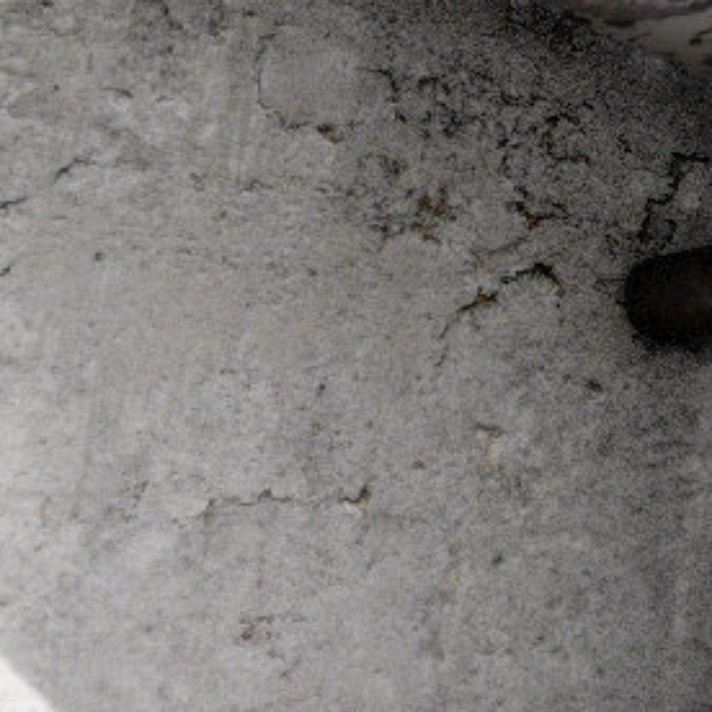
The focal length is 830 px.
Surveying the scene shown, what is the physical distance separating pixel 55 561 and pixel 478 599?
2.57 metres

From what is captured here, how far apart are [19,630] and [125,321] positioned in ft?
5.45

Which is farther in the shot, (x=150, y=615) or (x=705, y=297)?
(x=705, y=297)

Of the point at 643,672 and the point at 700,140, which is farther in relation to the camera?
the point at 700,140

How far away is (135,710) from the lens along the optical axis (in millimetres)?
4302

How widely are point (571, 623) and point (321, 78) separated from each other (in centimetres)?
384

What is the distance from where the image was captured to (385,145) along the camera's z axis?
5.12 metres

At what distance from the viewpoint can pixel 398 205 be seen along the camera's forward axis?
5.13 meters

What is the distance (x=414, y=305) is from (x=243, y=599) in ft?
6.64

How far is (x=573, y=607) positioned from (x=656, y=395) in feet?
5.29

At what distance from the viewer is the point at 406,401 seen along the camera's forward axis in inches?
200

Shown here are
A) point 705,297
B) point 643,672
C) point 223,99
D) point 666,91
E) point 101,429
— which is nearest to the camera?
point 101,429

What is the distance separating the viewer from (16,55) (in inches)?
169

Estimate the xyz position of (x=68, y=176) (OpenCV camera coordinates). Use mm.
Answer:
(-1494, -923, 4360)

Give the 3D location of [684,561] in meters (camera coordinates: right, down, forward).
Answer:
(2.38, 1.50, 5.89)

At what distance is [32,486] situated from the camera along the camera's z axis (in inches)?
165

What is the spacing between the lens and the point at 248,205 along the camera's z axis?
4743 mm

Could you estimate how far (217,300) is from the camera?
4.63m

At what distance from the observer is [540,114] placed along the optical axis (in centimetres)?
561

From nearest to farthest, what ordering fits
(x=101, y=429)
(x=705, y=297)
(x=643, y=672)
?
(x=101, y=429)
(x=705, y=297)
(x=643, y=672)

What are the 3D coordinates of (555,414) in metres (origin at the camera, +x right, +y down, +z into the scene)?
(1.35, 0.40, 5.51)

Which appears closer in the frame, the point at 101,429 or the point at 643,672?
the point at 101,429

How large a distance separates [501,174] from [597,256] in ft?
3.01
